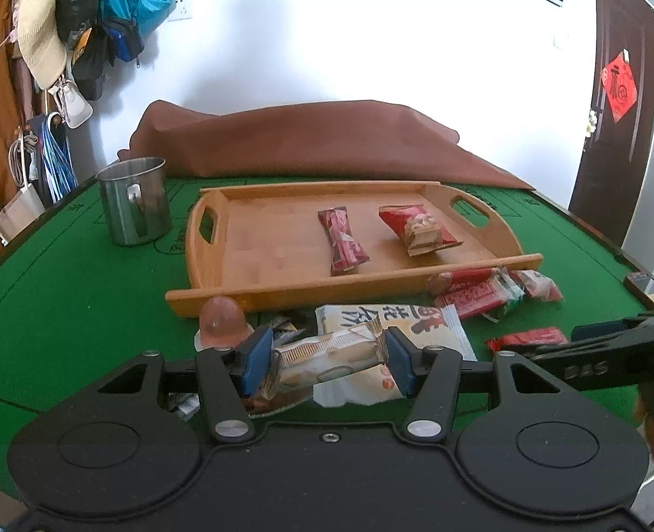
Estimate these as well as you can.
Input: Guess how far the bamboo tray at (261, 291) is from the lens.
A. 24.7 centimetres B. 12.0 centimetres
Output: A
Input: Guess how far pixel (392, 525) is from the lens.
A. 2.2 centimetres B. 1.4 centimetres C. 3.7 centimetres
Output: C
Input: Guess how far pixel (461, 97) is from the lens.
A. 65.9 centimetres B. 97.8 centimetres
Output: B
Input: Guess how far pixel (602, 157) is from the lens.
A. 69.2 centimetres B. 127.2 centimetres C. 233.7 centimetres D. 37.6 centimetres
Output: B
Input: Guess how far pixel (120, 10) is from the lens.
A. 57.8 centimetres B. 32.7 centimetres
Output: A
Input: Guess how far pixel (189, 292) is from the lens.
A. 80.2 centimetres B. 53.5 centimetres C. 23.8 centimetres D. 35.7 centimetres
Output: C
Input: What's the depth to pixel (51, 238)?
A. 52.1 centimetres B. 76.0 centimetres C. 110.9 centimetres D. 35.7 centimetres
Output: D
Input: Pixel (602, 157) to the bamboo tray at (261, 291), how far?
A. 464.9 centimetres B. 304.2 centimetres C. 199.1 centimetres
Output: C
